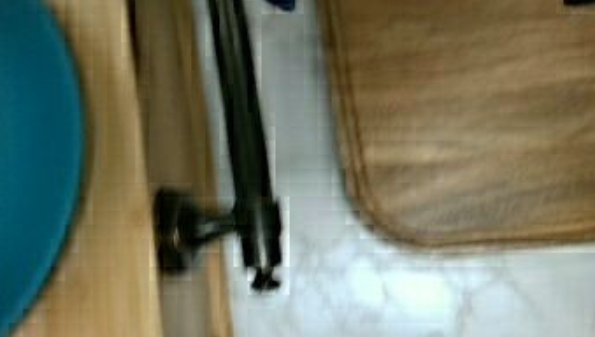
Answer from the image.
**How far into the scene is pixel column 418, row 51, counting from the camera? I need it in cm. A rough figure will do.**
About 36 centimeters.

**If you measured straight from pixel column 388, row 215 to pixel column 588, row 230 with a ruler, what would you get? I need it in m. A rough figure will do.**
That's roughly 0.13 meters.

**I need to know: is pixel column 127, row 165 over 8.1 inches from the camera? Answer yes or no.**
yes

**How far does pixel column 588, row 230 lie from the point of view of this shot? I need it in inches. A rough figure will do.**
Maybe 13 inches.

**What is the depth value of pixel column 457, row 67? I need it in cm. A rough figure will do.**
36 centimeters.

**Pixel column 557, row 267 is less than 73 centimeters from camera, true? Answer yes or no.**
yes

